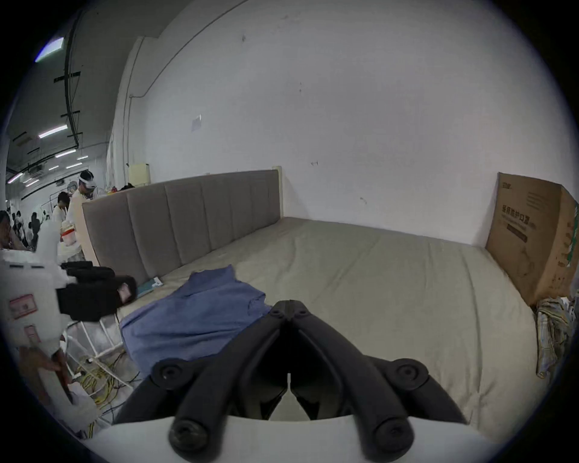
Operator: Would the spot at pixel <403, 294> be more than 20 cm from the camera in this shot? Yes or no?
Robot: Yes.
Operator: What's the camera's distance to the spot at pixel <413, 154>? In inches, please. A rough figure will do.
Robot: 29 in, roughly.
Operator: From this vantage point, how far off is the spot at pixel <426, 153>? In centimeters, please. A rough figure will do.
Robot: 70 cm, roughly.
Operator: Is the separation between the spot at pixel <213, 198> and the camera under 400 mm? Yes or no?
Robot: No.
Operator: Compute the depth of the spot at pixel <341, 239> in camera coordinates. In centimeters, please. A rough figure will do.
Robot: Somewhere near 84 cm.
